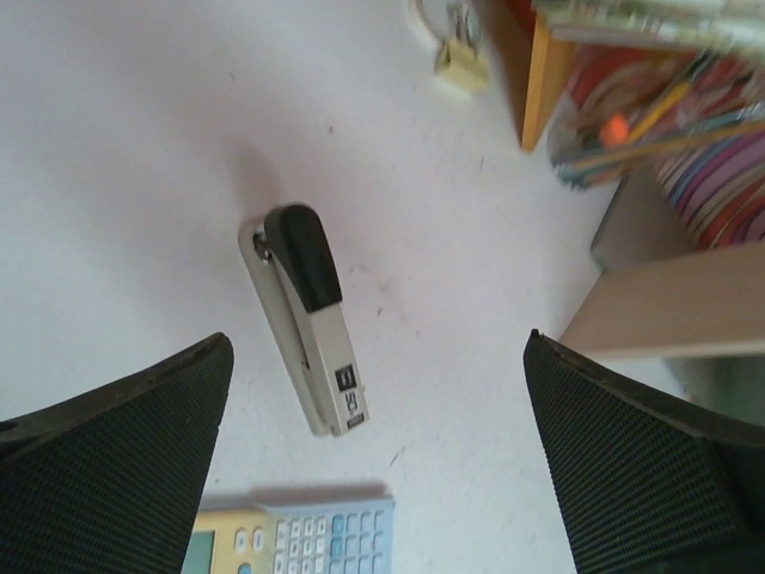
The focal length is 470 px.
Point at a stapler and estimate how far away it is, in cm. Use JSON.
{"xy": [308, 316], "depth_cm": 27.5}
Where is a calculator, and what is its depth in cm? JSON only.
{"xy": [293, 539], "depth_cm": 27.8}
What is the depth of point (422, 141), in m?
0.42
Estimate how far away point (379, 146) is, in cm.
39.1
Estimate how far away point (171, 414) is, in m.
0.11
